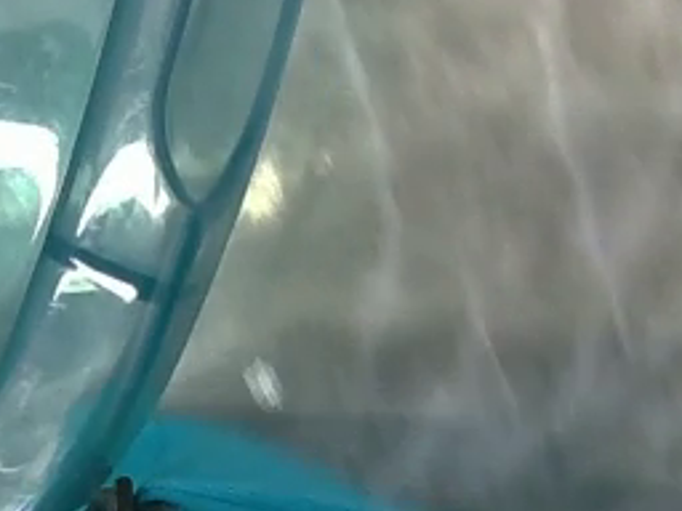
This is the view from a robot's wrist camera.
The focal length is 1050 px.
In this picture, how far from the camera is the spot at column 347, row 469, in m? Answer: ~0.202 metres
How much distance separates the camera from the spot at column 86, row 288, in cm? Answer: ~20.1 centimetres
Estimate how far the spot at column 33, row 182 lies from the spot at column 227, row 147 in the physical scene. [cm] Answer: ~3.9 centimetres
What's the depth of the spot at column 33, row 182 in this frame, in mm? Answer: ~201 millimetres
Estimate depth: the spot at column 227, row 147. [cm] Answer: ~20.0 centimetres
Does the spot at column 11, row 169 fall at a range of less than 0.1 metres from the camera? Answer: no
